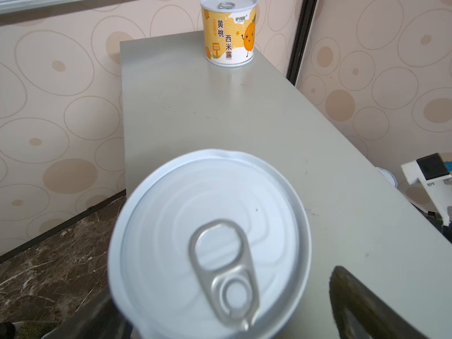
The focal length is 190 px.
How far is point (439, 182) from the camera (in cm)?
27.1
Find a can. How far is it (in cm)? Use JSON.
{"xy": [229, 18], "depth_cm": 23.3}
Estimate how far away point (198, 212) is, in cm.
8.2
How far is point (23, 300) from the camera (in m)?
0.405
